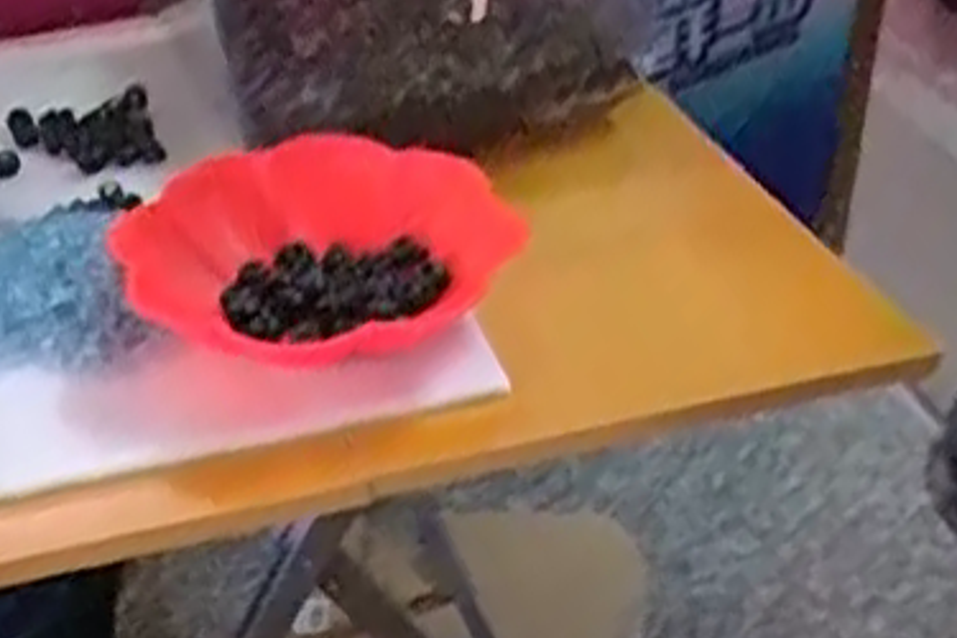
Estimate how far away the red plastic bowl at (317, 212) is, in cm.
81.9
